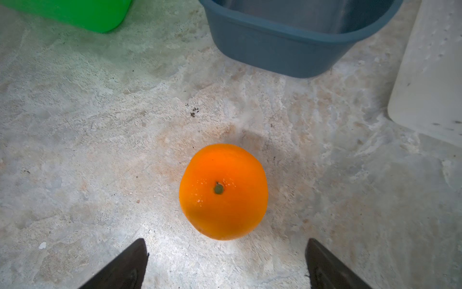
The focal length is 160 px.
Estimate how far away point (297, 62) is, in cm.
15.5
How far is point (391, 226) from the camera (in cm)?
15.4
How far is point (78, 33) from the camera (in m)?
0.221
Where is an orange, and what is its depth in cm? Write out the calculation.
Position in the image: (223, 186)
Edges: (184, 172), (265, 212)
Span in the image = √((265 - 184)² + (212 - 172)²) = 90 px
Real span ≈ 7.1 cm
Depth = focal length · real span / span in the image = 160 · 7.1 / 90 = 12.6 cm
